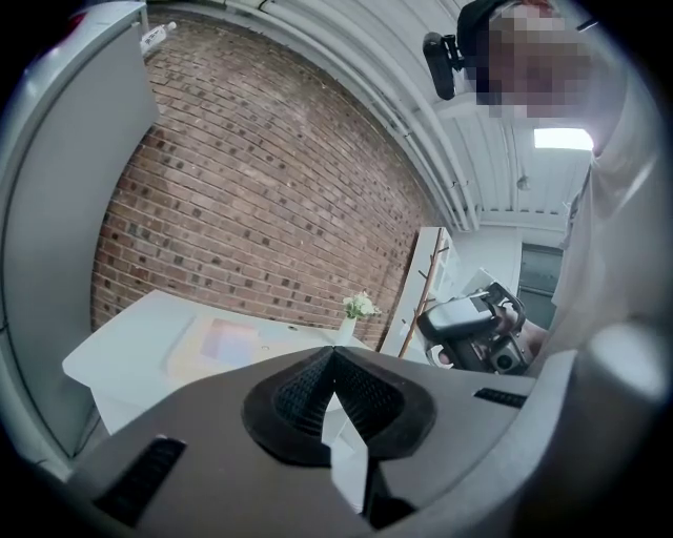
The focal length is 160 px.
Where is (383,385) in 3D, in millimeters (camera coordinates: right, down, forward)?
(23, 54, 63)

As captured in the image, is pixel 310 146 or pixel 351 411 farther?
pixel 310 146

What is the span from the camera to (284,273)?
86.4 cm

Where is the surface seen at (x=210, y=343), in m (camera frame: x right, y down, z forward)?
(-0.401, 0.242, 0.409)

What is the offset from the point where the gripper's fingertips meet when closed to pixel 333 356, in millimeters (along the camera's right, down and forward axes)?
(-9, 7, -10)

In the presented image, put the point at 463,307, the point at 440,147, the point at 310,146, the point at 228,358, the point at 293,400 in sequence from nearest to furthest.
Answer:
the point at 293,400 < the point at 463,307 < the point at 228,358 < the point at 310,146 < the point at 440,147

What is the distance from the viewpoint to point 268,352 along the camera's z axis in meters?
0.521

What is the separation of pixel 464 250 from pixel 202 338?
3.067 metres

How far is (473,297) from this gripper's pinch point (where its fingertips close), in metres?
0.141

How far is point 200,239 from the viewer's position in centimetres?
59.8

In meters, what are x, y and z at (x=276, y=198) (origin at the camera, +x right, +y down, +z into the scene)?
(-0.311, -0.374, 0.771)

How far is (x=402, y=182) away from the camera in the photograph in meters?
1.377

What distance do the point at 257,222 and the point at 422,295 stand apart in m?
1.151

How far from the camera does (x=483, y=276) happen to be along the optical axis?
0.168 m

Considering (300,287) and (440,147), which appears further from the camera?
(440,147)

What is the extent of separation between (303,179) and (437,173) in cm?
163.9

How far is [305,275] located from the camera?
93.9cm

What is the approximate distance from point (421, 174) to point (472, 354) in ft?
6.924

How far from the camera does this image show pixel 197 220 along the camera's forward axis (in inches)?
22.67

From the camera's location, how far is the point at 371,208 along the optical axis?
3.863ft

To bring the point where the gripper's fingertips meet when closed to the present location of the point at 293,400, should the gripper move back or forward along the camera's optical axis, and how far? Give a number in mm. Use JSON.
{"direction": "back", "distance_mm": 47}

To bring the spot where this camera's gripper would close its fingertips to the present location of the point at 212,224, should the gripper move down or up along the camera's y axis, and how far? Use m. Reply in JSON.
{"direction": "up", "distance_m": 0.260}

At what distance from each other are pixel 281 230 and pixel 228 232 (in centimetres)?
26.7

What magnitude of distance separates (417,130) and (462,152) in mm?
833

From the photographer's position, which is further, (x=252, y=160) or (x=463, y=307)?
(x=252, y=160)

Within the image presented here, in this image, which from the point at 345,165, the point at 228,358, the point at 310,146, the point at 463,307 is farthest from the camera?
the point at 345,165

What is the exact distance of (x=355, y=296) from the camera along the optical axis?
2.502ft
